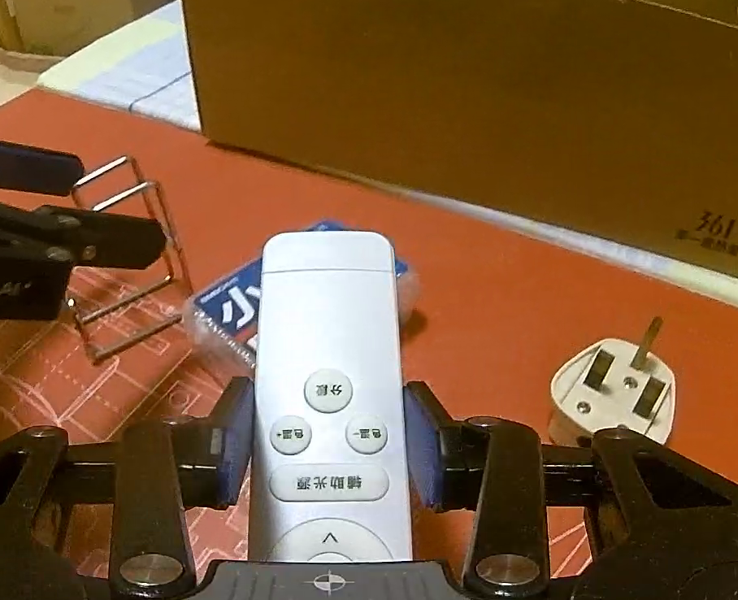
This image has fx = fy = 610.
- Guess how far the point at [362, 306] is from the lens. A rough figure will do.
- About 15 centimetres
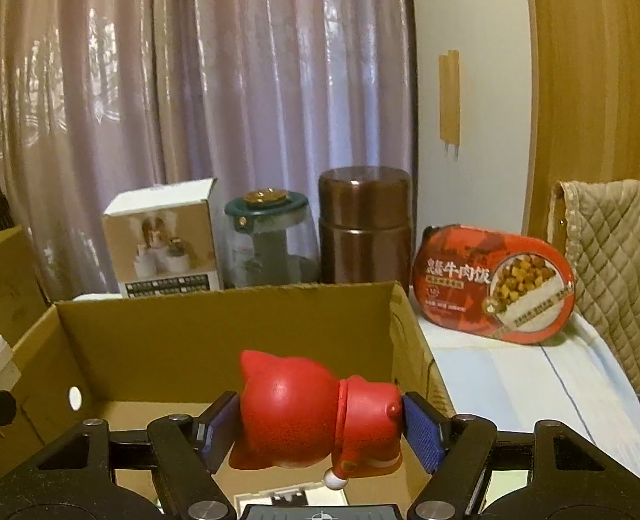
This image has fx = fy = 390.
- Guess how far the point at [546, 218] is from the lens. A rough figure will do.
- About 51 centimetres
